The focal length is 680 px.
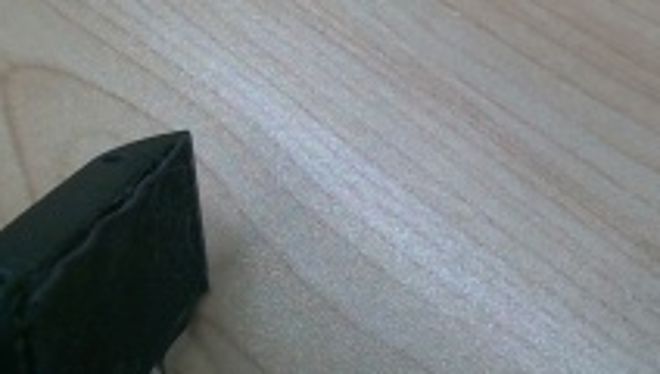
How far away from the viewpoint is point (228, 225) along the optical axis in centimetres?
10.7

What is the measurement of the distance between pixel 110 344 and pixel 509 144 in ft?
0.206

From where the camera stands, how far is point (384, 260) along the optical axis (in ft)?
0.333

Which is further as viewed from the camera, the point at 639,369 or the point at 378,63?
the point at 378,63

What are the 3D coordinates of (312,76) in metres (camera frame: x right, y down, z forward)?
(-0.003, -0.019, 0.115)

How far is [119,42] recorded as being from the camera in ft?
0.406

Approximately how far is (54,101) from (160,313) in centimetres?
5.6

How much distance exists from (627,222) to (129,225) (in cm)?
6.8

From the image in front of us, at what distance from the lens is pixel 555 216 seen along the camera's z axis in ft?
0.325

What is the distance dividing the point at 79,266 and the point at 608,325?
0.222 feet

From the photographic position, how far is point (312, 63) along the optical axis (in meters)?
0.116

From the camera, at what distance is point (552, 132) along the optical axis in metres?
0.104

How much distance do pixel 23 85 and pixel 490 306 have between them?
3.38 inches

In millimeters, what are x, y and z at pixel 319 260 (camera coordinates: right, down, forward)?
(-1, 11, 103)

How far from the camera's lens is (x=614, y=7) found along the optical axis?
111 mm

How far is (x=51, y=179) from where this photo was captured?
0.115 metres

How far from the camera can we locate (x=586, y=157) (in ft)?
0.334

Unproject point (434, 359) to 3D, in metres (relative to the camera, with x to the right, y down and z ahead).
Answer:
(0.015, 0.024, 0.095)
